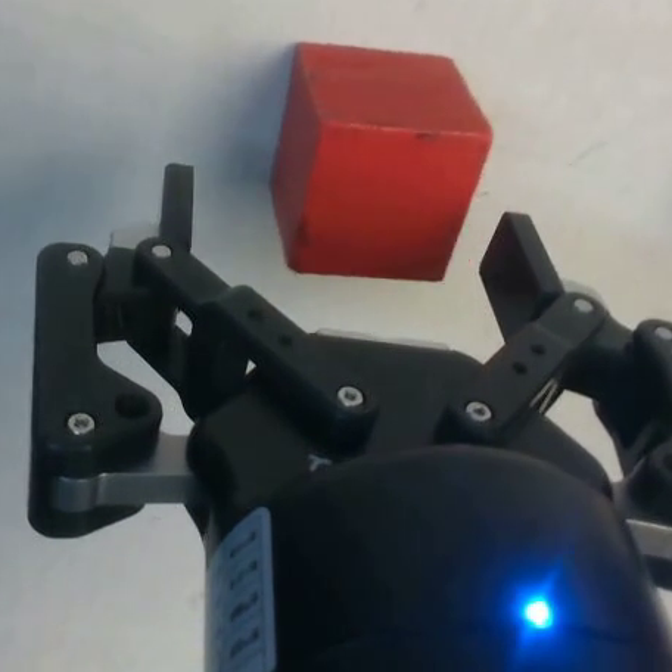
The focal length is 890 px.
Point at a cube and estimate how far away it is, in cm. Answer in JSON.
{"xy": [380, 162], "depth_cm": 24.3}
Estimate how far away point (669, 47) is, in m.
0.282
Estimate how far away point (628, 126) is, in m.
0.299
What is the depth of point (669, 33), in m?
0.279
